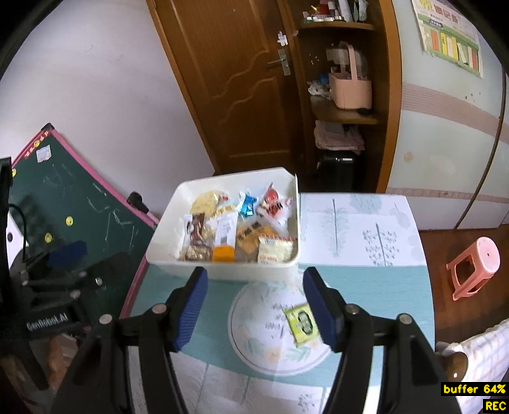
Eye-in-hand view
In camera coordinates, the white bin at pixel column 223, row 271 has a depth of 33.3 centimetres.
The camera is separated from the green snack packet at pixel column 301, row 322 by 27.9 centimetres.
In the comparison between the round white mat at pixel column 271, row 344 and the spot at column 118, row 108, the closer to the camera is the round white mat at pixel column 271, row 344.
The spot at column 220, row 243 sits 36.0 centimetres from the camera.
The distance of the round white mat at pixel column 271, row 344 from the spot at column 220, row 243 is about 20.6 centimetres.
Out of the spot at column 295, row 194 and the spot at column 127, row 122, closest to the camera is the spot at column 295, row 194.
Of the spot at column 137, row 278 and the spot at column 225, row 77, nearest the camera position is the spot at column 137, row 278.
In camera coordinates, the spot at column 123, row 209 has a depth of 61.6 centimetres.
